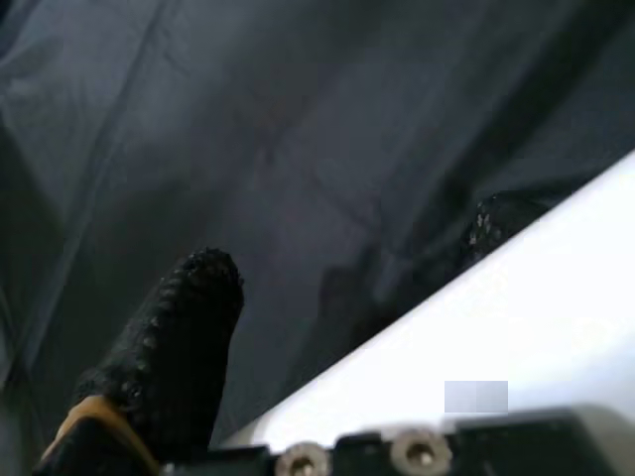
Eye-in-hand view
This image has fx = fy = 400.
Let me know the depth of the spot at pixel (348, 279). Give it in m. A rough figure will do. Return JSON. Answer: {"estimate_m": 0.17}
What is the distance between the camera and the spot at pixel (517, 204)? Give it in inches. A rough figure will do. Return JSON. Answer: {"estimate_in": 4}
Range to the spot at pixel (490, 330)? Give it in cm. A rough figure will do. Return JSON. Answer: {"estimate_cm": 6}
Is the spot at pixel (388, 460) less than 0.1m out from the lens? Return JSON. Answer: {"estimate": true}
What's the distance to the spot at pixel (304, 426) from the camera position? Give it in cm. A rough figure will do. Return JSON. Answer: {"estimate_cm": 7}
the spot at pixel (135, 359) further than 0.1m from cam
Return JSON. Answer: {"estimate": false}
